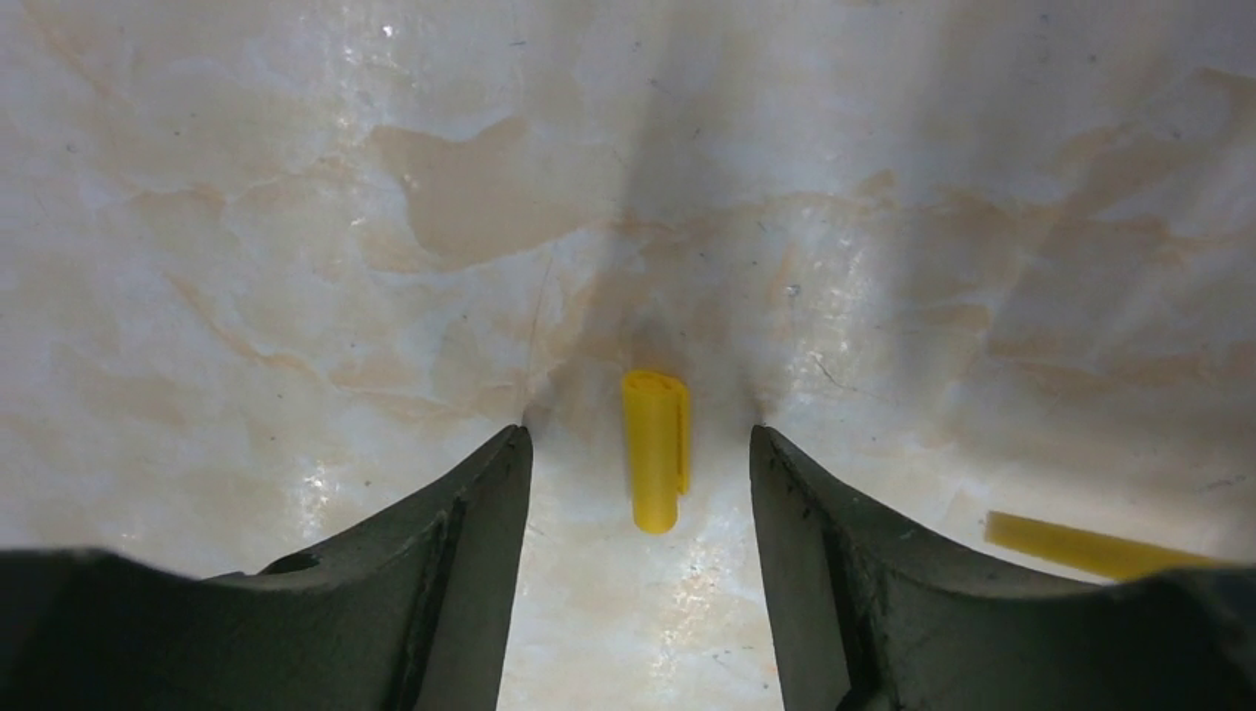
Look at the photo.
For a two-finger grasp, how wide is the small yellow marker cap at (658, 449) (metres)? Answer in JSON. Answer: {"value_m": 0.015}
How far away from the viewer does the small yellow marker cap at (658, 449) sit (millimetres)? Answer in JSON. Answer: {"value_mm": 146}
